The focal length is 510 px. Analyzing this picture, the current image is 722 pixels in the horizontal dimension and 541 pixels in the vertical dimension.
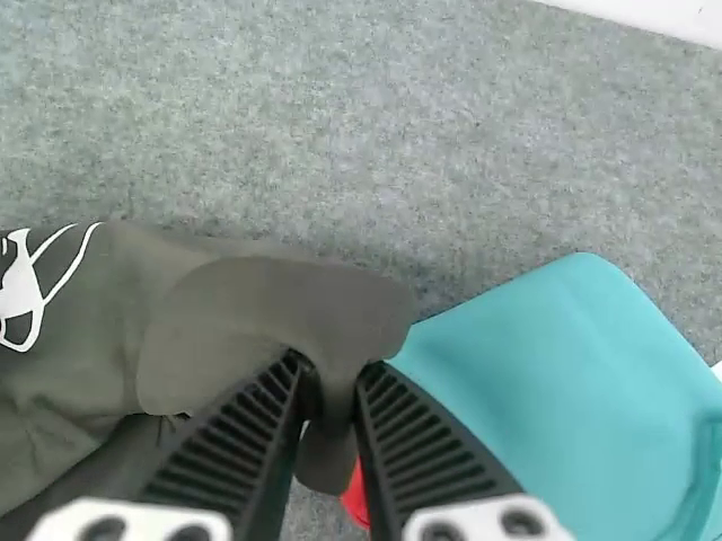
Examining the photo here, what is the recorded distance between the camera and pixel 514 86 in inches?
14.81

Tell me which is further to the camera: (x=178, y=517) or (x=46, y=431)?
(x=46, y=431)

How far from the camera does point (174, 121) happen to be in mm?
315

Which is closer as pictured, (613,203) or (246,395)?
(246,395)

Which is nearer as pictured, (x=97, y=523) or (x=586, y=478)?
(x=97, y=523)

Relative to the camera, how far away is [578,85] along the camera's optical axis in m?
0.389

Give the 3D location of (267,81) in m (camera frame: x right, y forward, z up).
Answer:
(-0.069, 0.337, 0.125)

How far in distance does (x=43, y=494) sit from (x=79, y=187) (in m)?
0.164

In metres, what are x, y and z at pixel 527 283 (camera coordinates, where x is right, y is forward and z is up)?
(0.083, 0.273, -0.007)

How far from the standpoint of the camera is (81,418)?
215 mm

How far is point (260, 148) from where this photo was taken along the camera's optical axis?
32.1 cm

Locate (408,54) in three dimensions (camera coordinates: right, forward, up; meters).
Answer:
(0.026, 0.367, 0.156)

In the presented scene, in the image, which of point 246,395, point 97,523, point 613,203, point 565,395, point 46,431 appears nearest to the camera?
point 97,523

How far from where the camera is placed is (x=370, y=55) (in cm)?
36.0

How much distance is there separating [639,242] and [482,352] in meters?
0.179

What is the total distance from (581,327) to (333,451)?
16.7 centimetres

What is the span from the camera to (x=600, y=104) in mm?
387

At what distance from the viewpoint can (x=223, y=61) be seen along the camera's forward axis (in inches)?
13.21

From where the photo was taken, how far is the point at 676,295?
347 mm

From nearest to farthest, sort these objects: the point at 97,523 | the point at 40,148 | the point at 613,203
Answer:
the point at 97,523 → the point at 40,148 → the point at 613,203

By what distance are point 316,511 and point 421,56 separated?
304 mm

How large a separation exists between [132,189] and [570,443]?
0.269 meters

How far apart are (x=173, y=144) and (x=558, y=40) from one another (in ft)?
0.986
